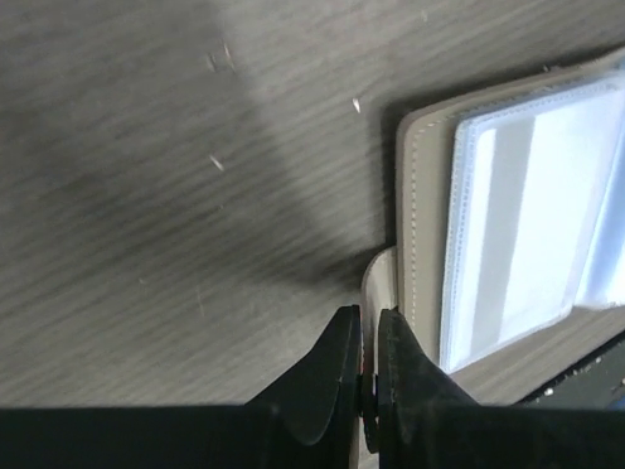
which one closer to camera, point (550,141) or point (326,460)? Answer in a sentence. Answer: Pretty sure it's point (326,460).
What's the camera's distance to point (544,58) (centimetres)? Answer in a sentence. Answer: I'd estimate 14.3cm.
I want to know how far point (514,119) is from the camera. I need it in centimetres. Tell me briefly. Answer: Estimated at 13.4cm.
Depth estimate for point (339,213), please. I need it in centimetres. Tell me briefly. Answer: Depth: 14.2cm.
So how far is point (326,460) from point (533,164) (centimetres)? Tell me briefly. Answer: Estimated: 10.7cm.
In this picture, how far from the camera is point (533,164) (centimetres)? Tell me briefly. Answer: 14.4cm from the camera.
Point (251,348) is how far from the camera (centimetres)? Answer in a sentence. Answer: It's 15.5cm away.
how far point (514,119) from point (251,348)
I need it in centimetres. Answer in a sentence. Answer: They're about 9.4cm apart.
